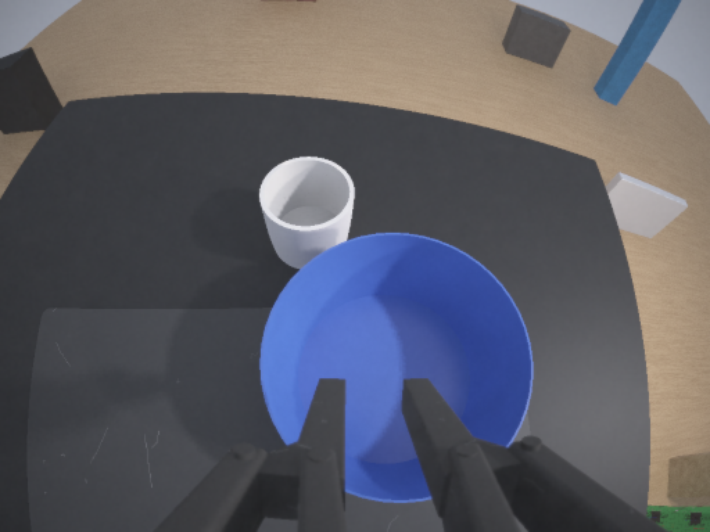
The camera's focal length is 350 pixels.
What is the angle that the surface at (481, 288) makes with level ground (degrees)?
85
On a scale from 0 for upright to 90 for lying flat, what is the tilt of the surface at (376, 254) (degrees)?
7
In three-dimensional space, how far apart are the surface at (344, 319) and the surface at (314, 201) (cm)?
10.2
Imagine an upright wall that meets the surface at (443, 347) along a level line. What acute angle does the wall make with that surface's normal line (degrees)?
0
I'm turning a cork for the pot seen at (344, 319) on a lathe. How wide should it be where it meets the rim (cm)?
14.5
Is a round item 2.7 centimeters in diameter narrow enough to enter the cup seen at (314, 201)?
Yes
